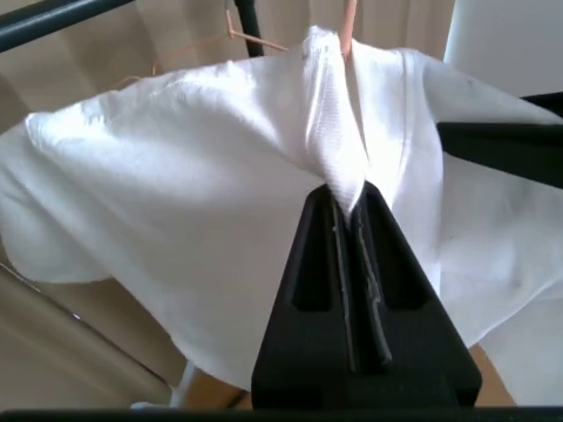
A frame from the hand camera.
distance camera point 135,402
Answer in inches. The depth is 47.6 inches.
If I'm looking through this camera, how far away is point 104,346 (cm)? Approximately 91.7 centimetres.
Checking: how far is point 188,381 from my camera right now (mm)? It's 1265 millimetres away.
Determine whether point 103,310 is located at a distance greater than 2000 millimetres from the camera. nope
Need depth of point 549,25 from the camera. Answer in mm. I'd say 1017 millimetres.
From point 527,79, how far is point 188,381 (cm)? Around 145.8 centimetres.
